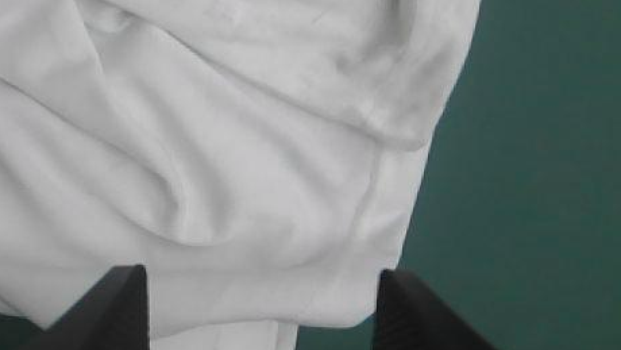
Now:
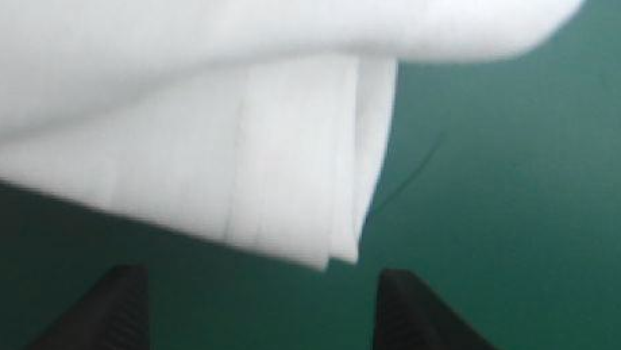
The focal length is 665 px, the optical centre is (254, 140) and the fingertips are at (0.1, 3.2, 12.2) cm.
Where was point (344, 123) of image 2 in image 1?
[270, 348]
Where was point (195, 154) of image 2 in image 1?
out of view
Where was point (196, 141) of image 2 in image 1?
out of view
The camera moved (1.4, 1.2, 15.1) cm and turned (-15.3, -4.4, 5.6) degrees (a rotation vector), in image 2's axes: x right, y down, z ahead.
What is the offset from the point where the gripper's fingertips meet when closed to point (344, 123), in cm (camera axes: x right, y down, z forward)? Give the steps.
In image 1: (270, 348)
Lens distortion: small, but the parallax is too slight for a reliable depth
Estimated depth: about 14.7 cm
Right of the camera = (x - centre x) * depth / focal length = (344 - 254) * 14.7 / 665 = 2.0 cm
Down from the camera = (y - centre y) * depth / focal length = (123 - 140) * 14.7 / 665 = -0.4 cm
Offset = (right, down, depth) - fingertips = (2.0, -0.4, 14.7) - (0.1, 3.2, 12.2) = (1.9, -3.6, 2.5) cm
Would closing now pinch that exact spot? no
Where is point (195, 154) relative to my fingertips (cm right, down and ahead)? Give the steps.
In image 1: out of view, so can't triangulate
Estimated depth: about 14.4 cm
Right of the camera = (x - centre x) * depth / focal length = (195 - 254) * 14.4 / 665 = -1.3 cm
Down from the camera = (y - centre y) * depth / focal length = (154 - 140) * 14.4 / 665 = 0.3 cm
Offset = (right, down, depth) - fingertips = (-1.3, 0.3, 14.4) - (0.1, 3.2, 12.2) = (-1.4, -2.9, 2.2) cm
Would closing now pinch that exact spot? no
